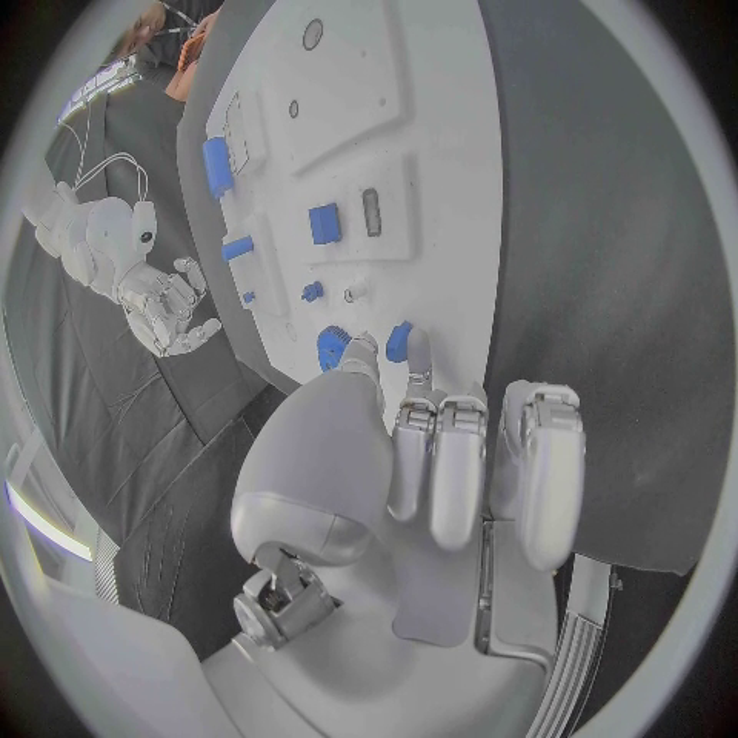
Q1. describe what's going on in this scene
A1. a robot hand with silver-grey fingers is reaching over a white board that has several blue pieces and some holes or slots on it. another white robotic hand is off to the left over dark fabric, and part of a person can be seen at the top left. the view is round, like it's through a fisheye lens.

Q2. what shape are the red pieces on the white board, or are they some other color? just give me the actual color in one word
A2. blue

Q3. Please estimate how far the spot at [498, 168] lies from the point seen at [329, 346]. (Unit: cm)
A3. 17.9cm

Q4. What depth does the camera see the point seen at [329, 346] at? (Unit: cm)
A4. 20.4cm

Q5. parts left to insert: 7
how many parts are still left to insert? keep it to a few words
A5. 7 parts left

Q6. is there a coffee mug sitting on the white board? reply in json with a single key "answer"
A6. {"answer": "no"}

